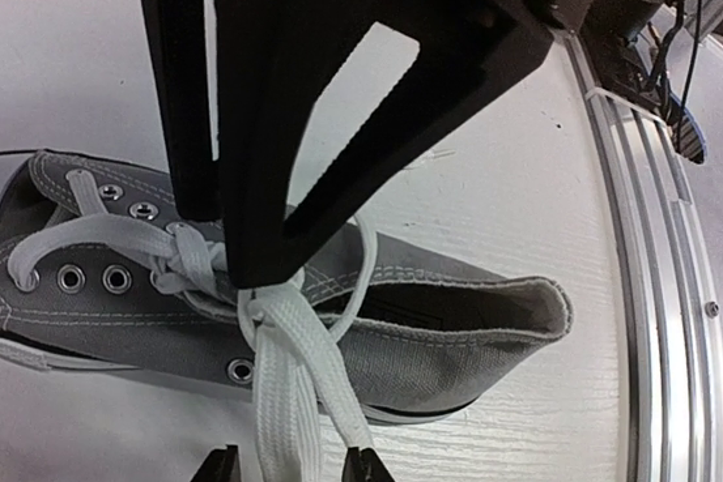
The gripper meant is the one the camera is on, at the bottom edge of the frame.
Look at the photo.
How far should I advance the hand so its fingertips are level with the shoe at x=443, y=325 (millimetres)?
46 millimetres
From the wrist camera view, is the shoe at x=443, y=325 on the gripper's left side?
nope
